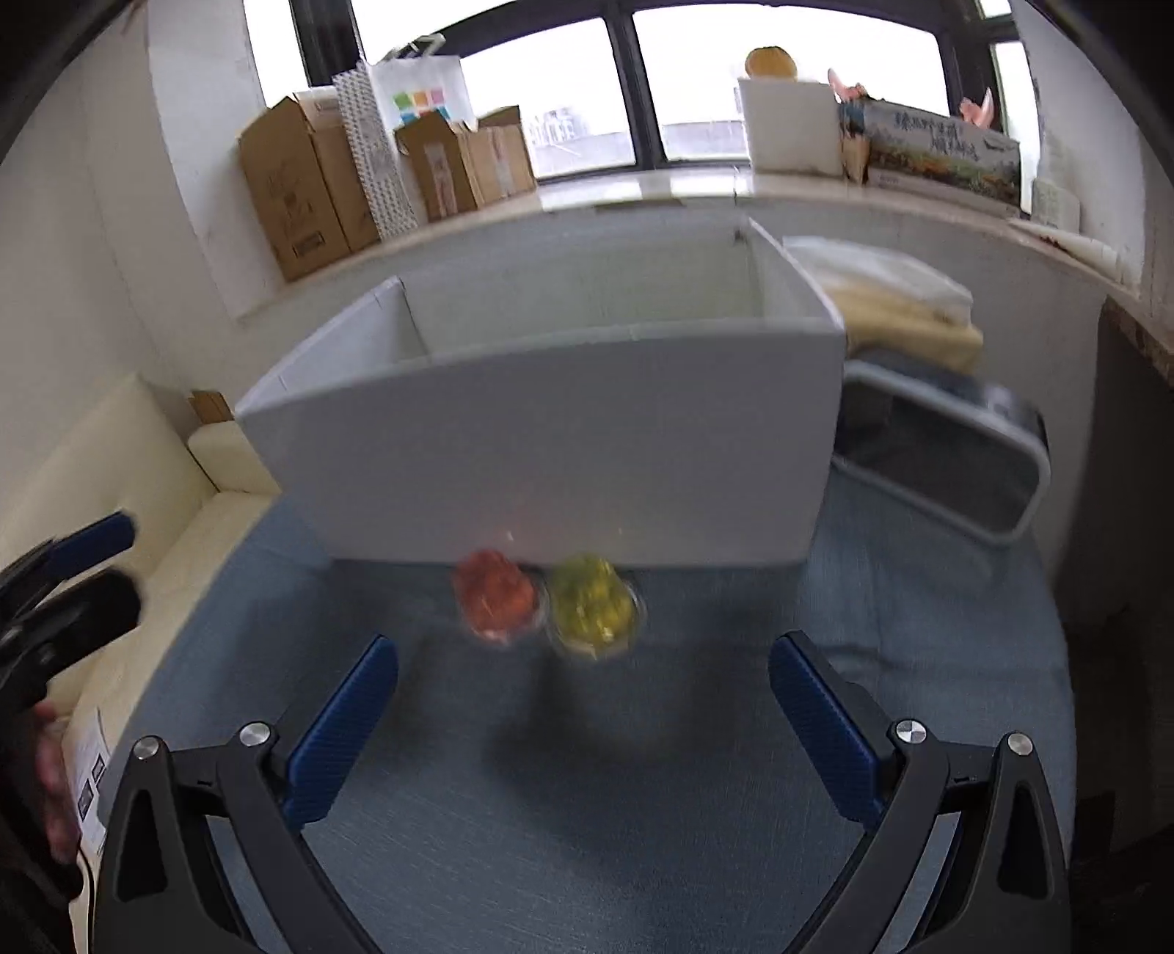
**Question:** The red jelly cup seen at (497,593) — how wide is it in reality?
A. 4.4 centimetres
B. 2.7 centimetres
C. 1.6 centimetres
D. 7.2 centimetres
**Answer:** A

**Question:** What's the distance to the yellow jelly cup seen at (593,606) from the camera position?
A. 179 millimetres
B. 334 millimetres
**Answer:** A

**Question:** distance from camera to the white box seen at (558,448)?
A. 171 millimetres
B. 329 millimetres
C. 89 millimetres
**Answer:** A

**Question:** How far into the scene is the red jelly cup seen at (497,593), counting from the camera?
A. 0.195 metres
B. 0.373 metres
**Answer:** A

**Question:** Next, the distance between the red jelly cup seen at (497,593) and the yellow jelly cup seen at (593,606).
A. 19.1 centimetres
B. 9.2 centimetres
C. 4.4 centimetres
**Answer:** C

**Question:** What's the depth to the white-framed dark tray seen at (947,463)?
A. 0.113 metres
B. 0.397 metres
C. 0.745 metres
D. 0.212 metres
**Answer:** D

